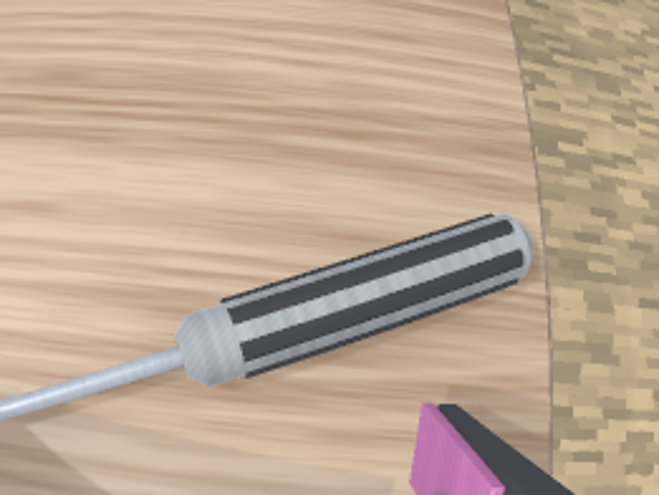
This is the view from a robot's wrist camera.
Say the depth of the screwdriver at (304, 314). In centimetres, please.
11.6 centimetres

If you stretched a string from point (210, 203) straight to the screwdriver at (304, 314), how long would it be, in centimetres?
3.5 centimetres

what is distance of point (597, 135) to the camera
In centimetres, please.
122.0 centimetres

depth of point (238, 243)
In centimetres, please.
13.4 centimetres

How much farther from the viewer is point (645, 135) than point (210, 203), in centimetres?
111.1 centimetres

